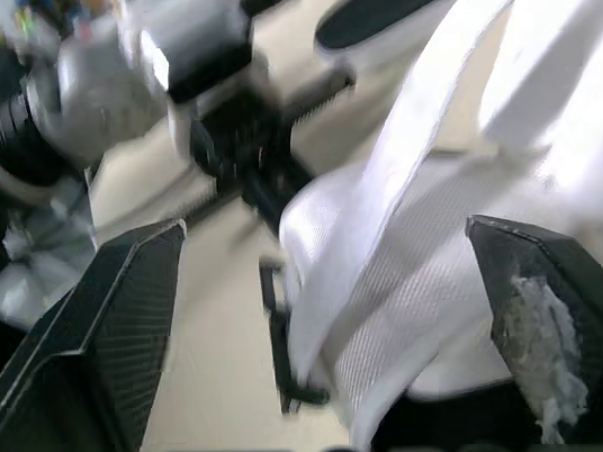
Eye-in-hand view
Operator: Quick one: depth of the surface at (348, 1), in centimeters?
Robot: 36.9
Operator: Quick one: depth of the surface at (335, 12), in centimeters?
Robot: 37.0
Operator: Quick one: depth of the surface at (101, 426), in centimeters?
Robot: 6.6
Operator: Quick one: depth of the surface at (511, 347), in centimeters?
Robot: 8.3
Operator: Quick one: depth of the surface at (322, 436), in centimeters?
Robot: 17.6
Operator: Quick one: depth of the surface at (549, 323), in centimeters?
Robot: 7.2
